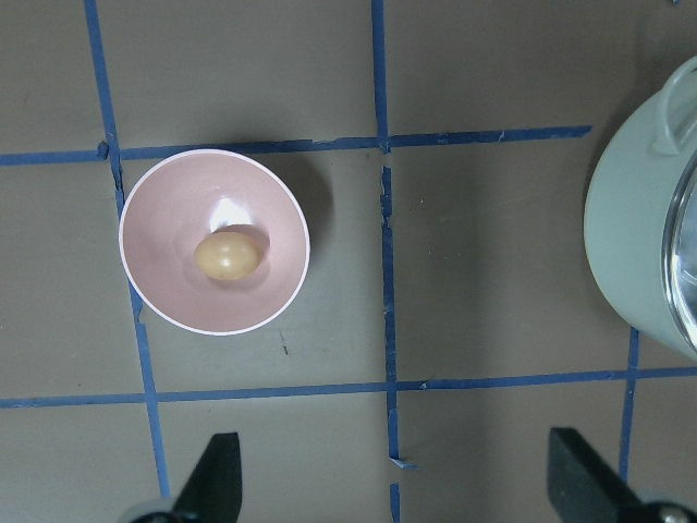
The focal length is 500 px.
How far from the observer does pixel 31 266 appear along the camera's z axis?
469mm

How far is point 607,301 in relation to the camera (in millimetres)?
481

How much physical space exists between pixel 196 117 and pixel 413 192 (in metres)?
0.202

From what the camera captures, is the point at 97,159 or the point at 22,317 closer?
the point at 97,159

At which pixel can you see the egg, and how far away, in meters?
(227, 256), 0.428 meters

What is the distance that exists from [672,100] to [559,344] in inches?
9.49

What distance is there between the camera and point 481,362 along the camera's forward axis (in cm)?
49.5

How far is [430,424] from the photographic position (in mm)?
511

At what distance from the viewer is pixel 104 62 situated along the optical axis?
427mm

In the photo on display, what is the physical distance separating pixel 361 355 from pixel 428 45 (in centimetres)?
28.9

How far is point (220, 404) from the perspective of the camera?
50.5 cm

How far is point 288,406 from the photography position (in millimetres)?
506

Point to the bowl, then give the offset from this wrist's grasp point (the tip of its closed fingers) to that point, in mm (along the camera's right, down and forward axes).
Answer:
[164,218], offset (-174, -95, 273)

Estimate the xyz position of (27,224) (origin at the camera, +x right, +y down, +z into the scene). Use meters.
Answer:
(-0.298, -0.033, 0.460)

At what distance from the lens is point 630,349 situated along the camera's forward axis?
1.619 feet

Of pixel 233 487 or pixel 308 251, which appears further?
pixel 308 251

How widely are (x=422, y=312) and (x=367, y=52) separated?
0.238 meters

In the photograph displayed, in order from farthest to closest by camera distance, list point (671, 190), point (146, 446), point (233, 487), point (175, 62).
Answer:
point (146, 446)
point (175, 62)
point (671, 190)
point (233, 487)

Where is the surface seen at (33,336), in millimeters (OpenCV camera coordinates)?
(-309, 73, 485)
